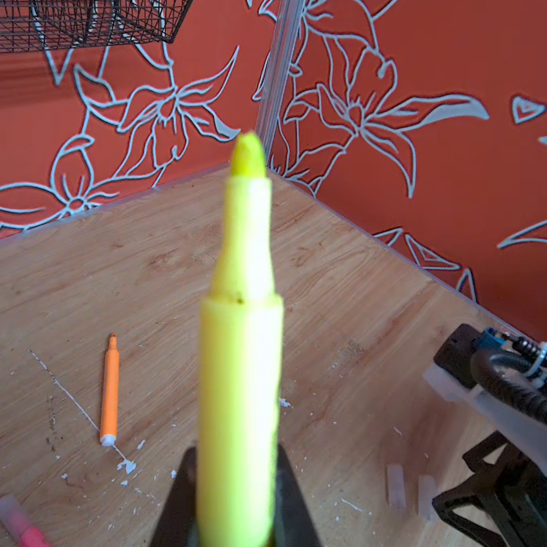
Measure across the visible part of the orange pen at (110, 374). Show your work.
True size: about 11.1 cm
Edge pixels: (108, 436), (112, 333)
Size in the image = sqrt((112 - 108)^2 + (436 - 333)^2) = 103 px
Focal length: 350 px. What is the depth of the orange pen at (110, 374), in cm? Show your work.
Depth = focal length * true size / size in the image = 350 * 11.1 / 103 = 37.7 cm
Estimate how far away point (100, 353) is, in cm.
41.9
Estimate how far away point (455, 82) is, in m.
0.56
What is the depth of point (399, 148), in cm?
65.2
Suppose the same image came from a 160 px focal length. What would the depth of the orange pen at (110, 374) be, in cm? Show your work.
Depth = focal length * true size / size in the image = 160 * 11.1 / 103 = 17.2 cm
